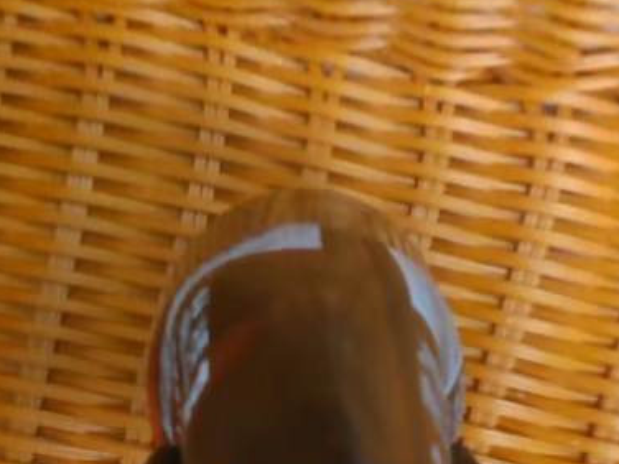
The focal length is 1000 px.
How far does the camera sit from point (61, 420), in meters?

Depth: 0.199 m.

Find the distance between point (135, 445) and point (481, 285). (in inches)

Best guess: 3.0 in.

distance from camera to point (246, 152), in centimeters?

Its depth is about 20.4 cm.

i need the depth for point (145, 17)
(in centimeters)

Approximately 20.6 cm.

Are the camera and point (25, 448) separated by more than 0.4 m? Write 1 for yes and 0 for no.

0

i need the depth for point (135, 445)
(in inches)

7.8 in from the camera.

